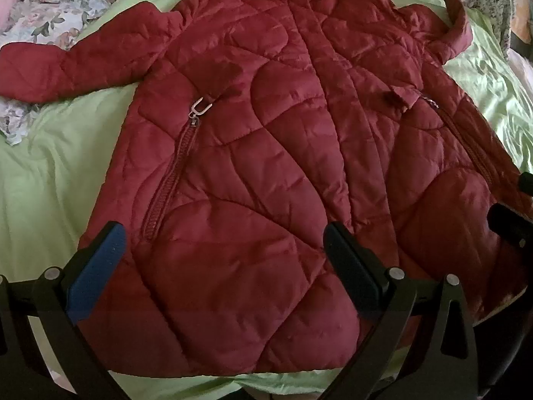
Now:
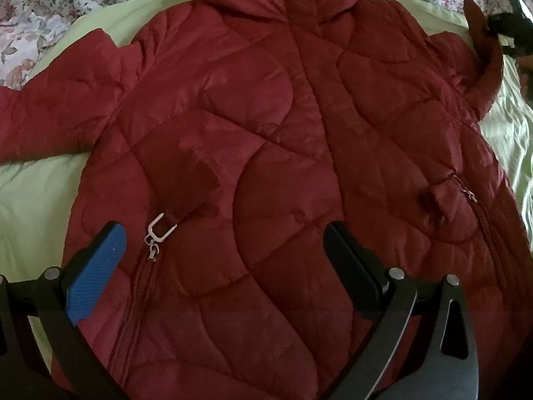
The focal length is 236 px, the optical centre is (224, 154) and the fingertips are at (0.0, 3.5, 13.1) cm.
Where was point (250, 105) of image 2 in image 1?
[259, 41]
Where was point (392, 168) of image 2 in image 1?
[360, 79]
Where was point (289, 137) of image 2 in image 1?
[286, 58]
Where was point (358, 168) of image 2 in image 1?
[334, 76]
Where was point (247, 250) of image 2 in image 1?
[261, 114]
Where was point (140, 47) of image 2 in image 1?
[180, 13]
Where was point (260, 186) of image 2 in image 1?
[268, 80]
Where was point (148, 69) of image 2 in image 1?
[188, 25]
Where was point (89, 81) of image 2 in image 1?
[143, 32]
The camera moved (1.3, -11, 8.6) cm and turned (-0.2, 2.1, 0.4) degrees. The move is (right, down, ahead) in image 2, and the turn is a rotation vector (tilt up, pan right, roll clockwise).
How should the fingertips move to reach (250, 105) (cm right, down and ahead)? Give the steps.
Match in image 1: (259, 41)
Lens distortion: too large to triangulate
Estimated depth ≈ 20.8 cm
Right of the camera ≈ 2.3 cm
Down from the camera ≈ -4.5 cm
From the fingertips = (right, down, depth) − fingertips = (2.3, -4.5, 20.8) − (0.0, 3.5, 13.1) = (2.3, -8.0, 7.7) cm
Would closing now pinch that exact spot? no
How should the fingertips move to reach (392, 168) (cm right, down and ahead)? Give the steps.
Match in image 1: (360, 79)
Lens distortion: too large to triangulate
Estimated depth ≈ 17.0 cm
Right of the camera ≈ 14.9 cm
Down from the camera ≈ 1.3 cm
From the fingertips = (right, down, depth) − fingertips = (14.9, 1.3, 17.0) − (0.0, 3.5, 13.1) = (14.9, -2.2, 3.9) cm
Would closing now pinch that exact spot? no
